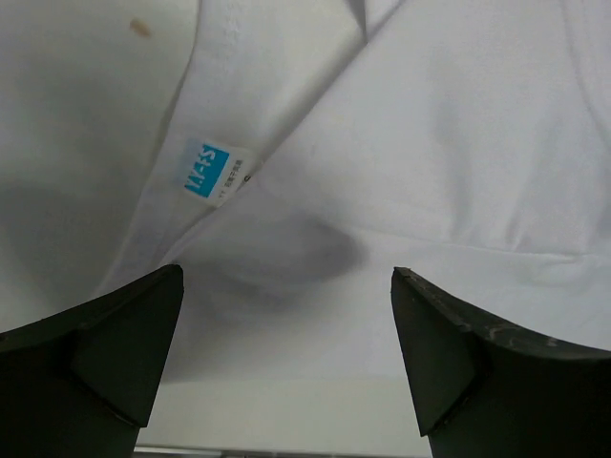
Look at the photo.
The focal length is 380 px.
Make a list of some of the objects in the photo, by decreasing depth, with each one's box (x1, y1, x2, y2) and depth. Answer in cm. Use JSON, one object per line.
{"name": "white cloth", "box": [132, 0, 611, 378], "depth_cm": 16.3}
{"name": "white cloth", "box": [95, 0, 364, 295], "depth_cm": 12.6}

